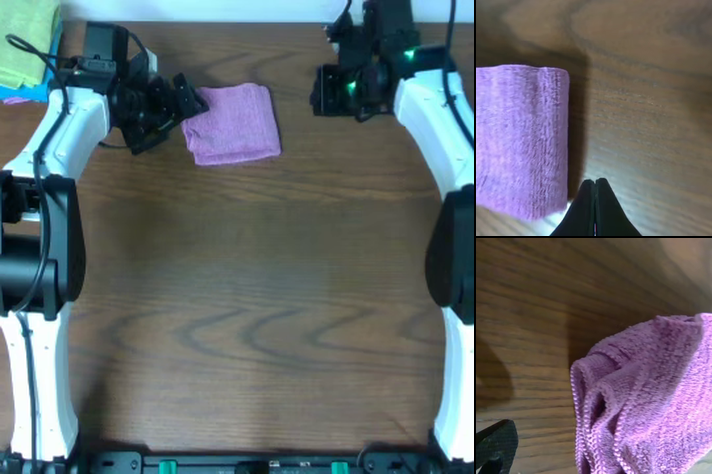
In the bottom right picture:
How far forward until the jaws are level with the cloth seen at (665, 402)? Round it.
around 2 centimetres

